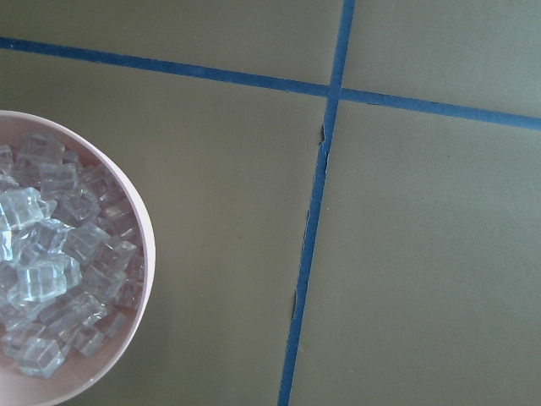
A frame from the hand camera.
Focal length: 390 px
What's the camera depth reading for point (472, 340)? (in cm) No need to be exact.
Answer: ~35 centimeters.
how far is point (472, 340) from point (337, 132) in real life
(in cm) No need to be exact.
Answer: ~22 centimeters.
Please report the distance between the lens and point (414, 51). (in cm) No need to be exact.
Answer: ~34 centimeters.
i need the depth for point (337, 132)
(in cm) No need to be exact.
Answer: ~35 centimeters.
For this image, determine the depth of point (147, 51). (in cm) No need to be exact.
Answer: ~35 centimeters.
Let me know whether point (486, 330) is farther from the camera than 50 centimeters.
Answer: No.
